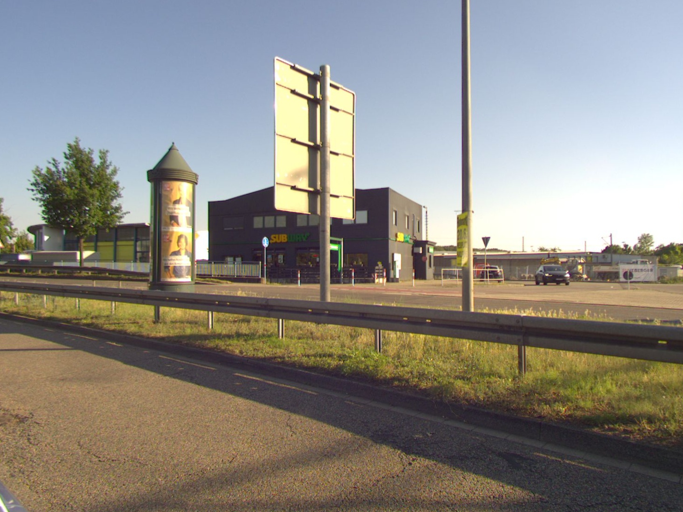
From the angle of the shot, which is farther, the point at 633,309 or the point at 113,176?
the point at 113,176

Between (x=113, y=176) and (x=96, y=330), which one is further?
(x=113, y=176)

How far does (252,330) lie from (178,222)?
29.4ft

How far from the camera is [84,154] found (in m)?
35.2

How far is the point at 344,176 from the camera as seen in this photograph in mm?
10920

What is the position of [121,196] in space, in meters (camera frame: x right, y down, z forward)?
(-17.08, -4.51, 36.74)

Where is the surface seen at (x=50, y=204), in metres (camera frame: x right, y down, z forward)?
(-20.99, -3.61, 34.36)

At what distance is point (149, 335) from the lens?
858 cm

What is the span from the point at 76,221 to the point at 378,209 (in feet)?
73.1

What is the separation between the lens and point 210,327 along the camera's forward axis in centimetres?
884

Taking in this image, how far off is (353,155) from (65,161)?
104ft

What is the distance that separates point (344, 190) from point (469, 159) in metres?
3.71

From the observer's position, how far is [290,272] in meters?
36.7

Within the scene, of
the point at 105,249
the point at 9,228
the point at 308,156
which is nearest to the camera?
the point at 308,156

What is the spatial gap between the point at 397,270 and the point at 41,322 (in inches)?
1090

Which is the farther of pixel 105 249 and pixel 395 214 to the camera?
pixel 105 249

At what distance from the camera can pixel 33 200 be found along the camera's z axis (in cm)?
3444

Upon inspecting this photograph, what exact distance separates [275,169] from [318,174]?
4.07 feet

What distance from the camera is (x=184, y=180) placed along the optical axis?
16422 mm

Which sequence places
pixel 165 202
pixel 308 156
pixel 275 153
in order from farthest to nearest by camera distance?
pixel 165 202 > pixel 308 156 > pixel 275 153

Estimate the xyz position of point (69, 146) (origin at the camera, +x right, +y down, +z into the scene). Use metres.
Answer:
(-20.00, -7.82, 34.91)

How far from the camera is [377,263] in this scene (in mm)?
34379

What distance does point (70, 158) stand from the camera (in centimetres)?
3517
